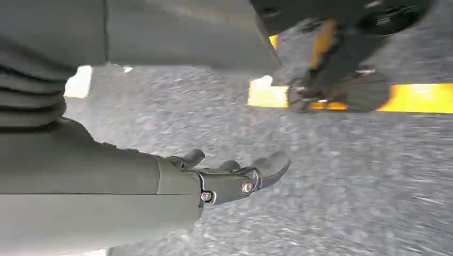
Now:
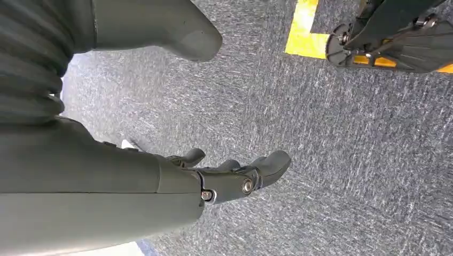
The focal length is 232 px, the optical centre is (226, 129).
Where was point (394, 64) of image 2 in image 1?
[344, 107]
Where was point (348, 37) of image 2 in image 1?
[304, 87]
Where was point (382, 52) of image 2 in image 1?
[334, 98]
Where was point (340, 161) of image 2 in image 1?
[316, 201]
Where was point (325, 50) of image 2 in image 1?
[286, 99]
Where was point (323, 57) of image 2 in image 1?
[285, 106]
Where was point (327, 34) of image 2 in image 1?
[286, 86]
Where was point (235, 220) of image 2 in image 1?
out of view
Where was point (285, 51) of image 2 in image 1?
[248, 104]
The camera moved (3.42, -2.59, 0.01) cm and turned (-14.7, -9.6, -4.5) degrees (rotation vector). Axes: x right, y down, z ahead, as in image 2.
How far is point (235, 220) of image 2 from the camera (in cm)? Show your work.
In image 1: out of view, so can't triangulate
Depth ≈ 83.8 cm
